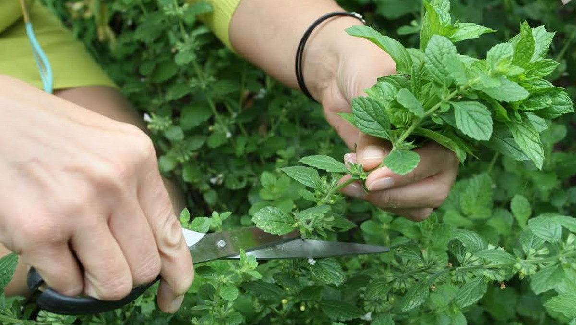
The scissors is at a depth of fifty-four centimetres.
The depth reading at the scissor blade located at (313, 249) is fifty-six centimetres.
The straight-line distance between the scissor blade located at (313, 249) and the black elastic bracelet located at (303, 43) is sixteen centimetres.
